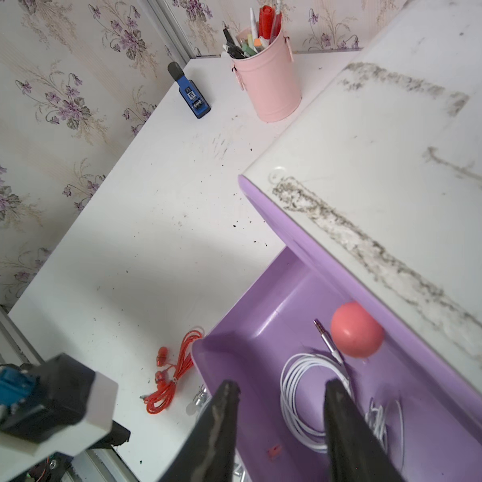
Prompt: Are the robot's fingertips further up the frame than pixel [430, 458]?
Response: yes

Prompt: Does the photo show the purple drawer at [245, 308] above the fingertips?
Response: yes

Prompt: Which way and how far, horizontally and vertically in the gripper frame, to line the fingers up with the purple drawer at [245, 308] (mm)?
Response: 30 mm left, 82 mm down

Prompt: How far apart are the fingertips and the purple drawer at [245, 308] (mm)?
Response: 165 mm

